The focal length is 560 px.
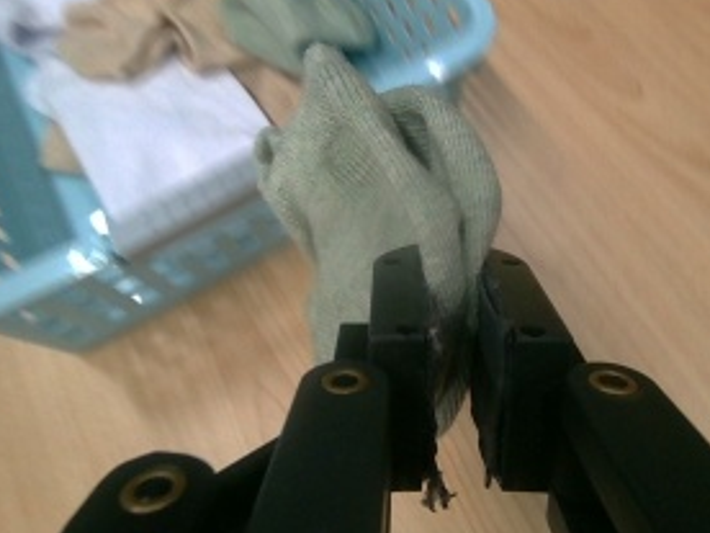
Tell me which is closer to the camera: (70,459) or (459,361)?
(459,361)

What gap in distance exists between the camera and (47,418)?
0.24 metres

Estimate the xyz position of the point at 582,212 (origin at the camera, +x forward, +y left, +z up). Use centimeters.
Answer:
(24.5, -10.2, 2.4)

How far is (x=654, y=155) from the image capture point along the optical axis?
0.25 meters

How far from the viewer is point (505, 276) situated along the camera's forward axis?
93 mm

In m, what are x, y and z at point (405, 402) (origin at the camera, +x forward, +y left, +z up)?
(0.077, -0.007, -0.019)

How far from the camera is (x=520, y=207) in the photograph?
24.8 cm

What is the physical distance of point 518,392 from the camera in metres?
0.08

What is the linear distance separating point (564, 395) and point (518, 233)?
0.596ft

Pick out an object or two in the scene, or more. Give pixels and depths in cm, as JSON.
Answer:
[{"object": "grey-green knit sock", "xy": [387, 178], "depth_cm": 9.9}]

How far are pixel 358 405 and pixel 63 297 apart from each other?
6.44 inches

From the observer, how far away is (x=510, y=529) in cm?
20.4

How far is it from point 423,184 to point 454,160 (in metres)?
0.01

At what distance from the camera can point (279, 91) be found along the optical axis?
27.3 centimetres

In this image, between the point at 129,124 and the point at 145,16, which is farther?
the point at 145,16

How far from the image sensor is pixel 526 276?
93mm

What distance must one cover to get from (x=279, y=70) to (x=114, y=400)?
16.6 centimetres

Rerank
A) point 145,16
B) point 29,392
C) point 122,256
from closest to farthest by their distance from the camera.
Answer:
point 122,256 < point 29,392 < point 145,16
